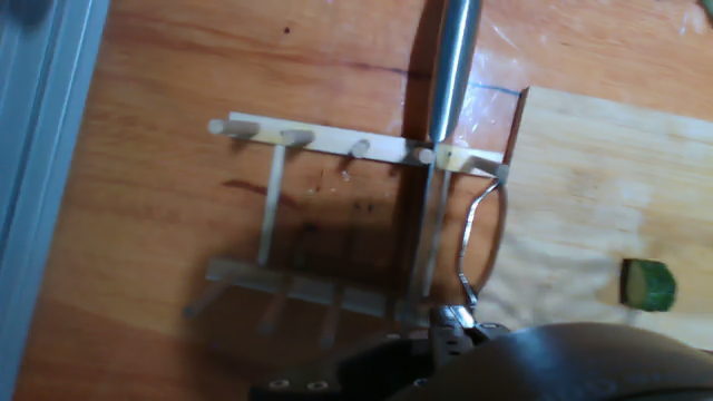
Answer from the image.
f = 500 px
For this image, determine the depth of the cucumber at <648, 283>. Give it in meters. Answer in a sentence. In camera coordinates, the cucumber at <648, 283> has a depth of 0.362 m.
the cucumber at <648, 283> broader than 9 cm No.
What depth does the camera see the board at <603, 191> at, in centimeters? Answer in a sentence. The distance from the camera to the board at <603, 191> is 38.6 cm.
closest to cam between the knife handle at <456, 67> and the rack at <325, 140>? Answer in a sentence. Comparing how far the knife handle at <456, 67> and the rack at <325, 140> are from the camera, the nearer is the knife handle.
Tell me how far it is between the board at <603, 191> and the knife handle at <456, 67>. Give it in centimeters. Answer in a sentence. The vector from the board at <603, 191> to the knife handle at <456, 67> has a length of 17.2 cm.
